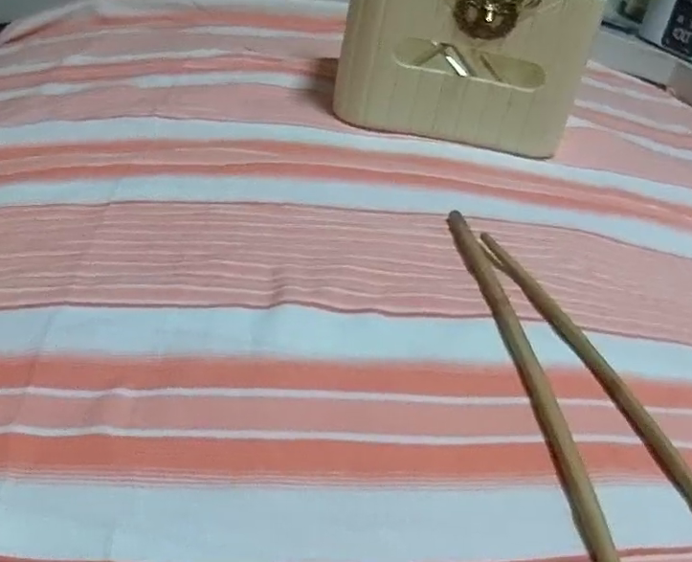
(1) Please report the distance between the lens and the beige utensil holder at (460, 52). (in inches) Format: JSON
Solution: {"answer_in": 14.0}
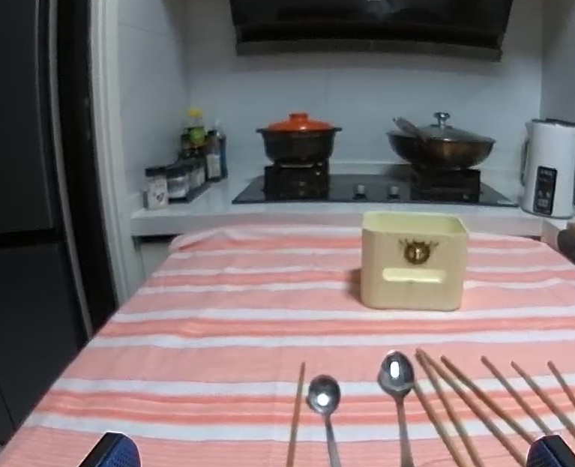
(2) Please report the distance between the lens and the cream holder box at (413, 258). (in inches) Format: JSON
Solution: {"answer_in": 26.4}
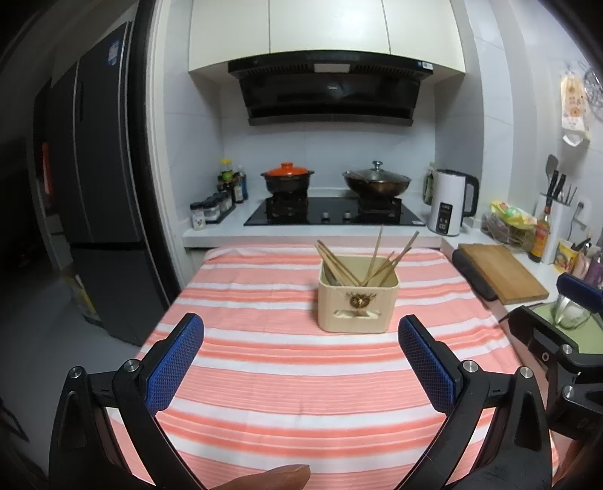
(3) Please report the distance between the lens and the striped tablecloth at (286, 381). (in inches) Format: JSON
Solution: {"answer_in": 14.7}
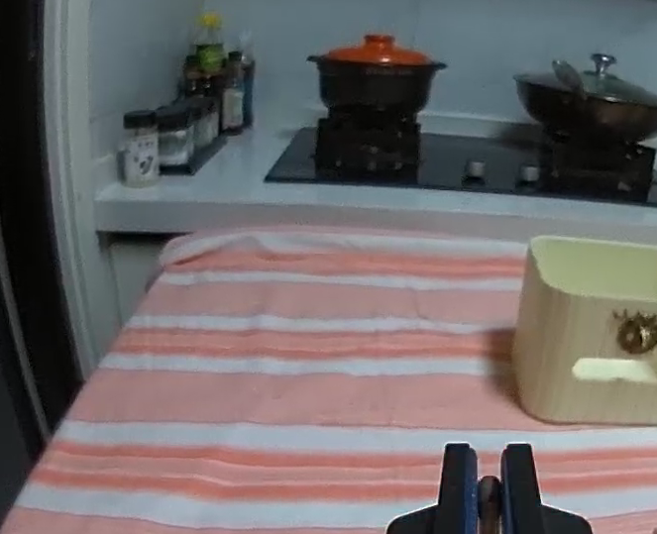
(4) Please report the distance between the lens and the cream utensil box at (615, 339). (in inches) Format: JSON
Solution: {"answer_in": 17.5}
